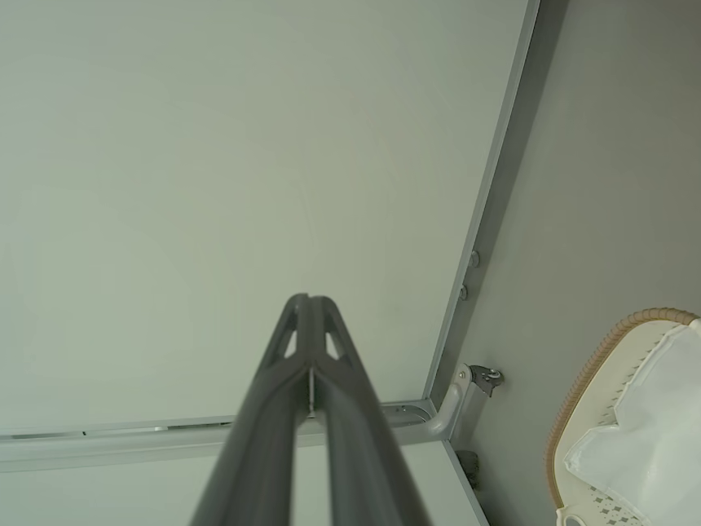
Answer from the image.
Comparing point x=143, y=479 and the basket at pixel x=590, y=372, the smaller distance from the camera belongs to the basket at pixel x=590, y=372.
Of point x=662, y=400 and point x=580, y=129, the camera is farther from point x=580, y=129.
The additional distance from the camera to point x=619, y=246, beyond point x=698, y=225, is 103 millimeters.
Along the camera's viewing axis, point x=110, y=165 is 598 millimeters out.
